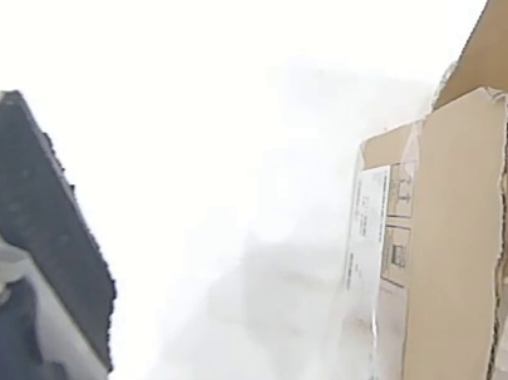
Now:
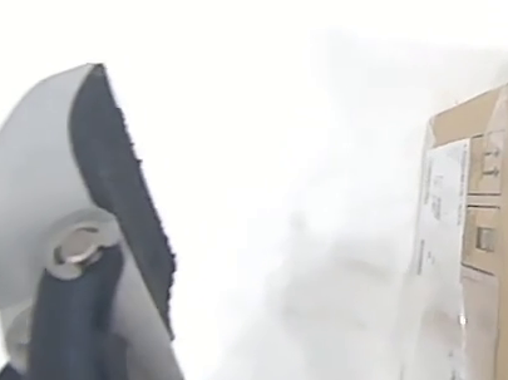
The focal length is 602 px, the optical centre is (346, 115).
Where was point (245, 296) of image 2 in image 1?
[188, 307]
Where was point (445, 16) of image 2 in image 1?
[376, 50]
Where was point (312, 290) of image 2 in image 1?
[251, 300]
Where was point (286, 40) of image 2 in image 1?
[229, 70]
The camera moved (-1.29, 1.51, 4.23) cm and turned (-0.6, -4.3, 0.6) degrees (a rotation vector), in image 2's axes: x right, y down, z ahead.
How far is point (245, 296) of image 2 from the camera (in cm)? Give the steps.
Same point in image 1: (188, 307)
Lens distortion: small
Corrected for the turn = (188, 307) rotated by (0.6, 4.3, -0.6) degrees = (238, 298)
Disparity in x = 238 - 245 = -7 px, too small to triangulate
Depth ≈ 40.9 cm
